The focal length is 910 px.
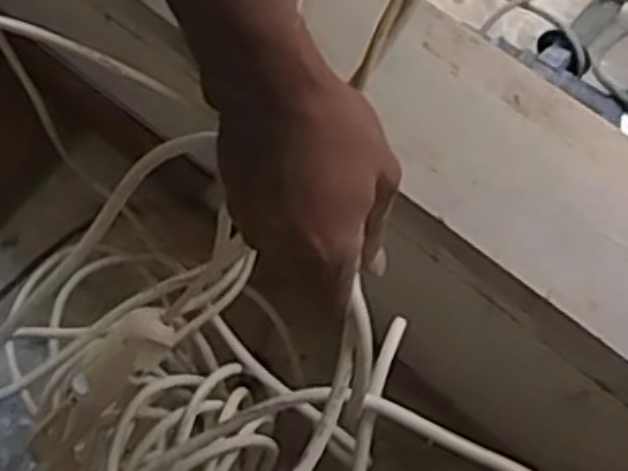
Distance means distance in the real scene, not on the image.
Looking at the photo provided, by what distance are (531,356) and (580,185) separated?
13.2cm

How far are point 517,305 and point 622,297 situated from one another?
70 mm

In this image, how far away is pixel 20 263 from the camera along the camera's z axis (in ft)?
3.15

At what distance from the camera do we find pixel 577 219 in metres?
0.64

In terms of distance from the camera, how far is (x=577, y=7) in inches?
45.95

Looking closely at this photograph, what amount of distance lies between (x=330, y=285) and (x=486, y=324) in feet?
0.92

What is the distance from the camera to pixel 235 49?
0.43 m

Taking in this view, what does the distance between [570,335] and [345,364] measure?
0.21m

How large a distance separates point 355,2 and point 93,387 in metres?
0.34

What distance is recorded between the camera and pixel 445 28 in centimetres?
68.6

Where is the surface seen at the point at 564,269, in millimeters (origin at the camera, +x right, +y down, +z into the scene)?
(163, 24, 628)

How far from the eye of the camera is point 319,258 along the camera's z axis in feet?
1.45

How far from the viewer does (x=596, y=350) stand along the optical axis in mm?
641

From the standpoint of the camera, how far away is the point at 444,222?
0.64m

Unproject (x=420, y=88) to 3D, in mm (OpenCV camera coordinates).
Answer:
(74, -104, 672)

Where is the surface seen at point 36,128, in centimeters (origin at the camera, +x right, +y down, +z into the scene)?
(-32.3, -12.4, 103.7)

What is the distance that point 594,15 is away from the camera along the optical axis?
1162 millimetres
